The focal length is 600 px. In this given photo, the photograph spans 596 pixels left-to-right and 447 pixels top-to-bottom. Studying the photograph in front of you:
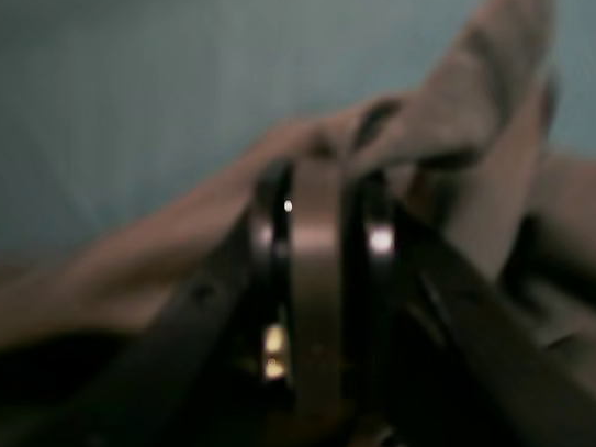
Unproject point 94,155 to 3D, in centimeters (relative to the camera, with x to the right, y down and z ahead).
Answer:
(-12.9, -4.3, 39.6)

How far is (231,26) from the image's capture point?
34.2 centimetres

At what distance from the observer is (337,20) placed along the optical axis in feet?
0.980

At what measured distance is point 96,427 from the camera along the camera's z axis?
6.2cm

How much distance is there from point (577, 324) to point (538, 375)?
5.97 inches

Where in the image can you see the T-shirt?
(492, 80)

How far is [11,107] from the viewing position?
0.471m

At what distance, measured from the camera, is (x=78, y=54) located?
16.87 inches

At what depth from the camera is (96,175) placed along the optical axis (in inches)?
15.42

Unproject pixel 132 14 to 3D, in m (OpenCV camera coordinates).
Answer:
(-0.106, -0.135, 0.399)

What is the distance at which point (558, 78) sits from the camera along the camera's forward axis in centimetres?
22.9

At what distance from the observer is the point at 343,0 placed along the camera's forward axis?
0.978ft

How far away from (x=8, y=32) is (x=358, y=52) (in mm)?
336

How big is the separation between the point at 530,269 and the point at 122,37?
1.012 ft
